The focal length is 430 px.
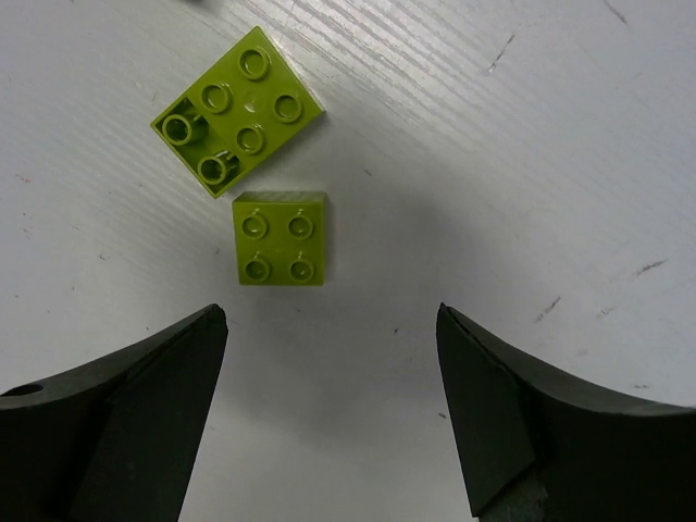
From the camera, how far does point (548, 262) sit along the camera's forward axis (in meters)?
0.176

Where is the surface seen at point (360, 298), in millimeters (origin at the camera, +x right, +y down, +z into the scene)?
(5, 13, 182)

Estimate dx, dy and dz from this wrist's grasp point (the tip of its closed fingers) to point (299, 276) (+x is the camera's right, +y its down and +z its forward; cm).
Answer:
(-1.2, -1.3, 0.8)

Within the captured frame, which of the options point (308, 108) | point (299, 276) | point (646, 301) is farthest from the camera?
point (646, 301)

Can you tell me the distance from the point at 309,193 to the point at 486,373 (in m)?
0.097

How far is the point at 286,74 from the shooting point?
0.132 meters

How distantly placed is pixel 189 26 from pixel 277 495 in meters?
0.218

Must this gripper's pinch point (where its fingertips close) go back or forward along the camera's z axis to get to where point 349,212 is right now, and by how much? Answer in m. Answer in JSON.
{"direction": "forward", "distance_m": 0.019}

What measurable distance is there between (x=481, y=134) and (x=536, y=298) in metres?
0.074

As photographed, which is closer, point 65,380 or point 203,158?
point 65,380

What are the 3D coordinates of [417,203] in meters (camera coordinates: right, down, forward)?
(0.027, -0.025, 0.167)

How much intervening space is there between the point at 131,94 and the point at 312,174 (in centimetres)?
7.1

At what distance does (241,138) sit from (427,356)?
0.121 metres

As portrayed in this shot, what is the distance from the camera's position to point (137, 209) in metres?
0.168

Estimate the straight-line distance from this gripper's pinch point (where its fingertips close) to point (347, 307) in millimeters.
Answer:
34

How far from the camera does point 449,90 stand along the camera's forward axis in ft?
0.499

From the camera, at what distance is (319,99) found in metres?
0.153

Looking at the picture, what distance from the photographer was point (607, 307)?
0.601 feet

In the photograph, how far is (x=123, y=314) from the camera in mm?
185

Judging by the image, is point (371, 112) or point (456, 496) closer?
point (371, 112)

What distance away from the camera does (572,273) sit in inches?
6.99

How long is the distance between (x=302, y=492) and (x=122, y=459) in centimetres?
16.3

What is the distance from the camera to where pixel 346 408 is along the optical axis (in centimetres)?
20.3

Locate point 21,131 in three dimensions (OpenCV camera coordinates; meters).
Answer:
(-0.122, -0.051, 0.157)

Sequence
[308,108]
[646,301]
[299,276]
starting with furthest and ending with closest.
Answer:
[646,301] → [299,276] → [308,108]

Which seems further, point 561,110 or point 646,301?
point 646,301

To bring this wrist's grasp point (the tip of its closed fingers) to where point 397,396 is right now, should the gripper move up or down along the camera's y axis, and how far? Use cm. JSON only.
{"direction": "down", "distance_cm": 4.4}
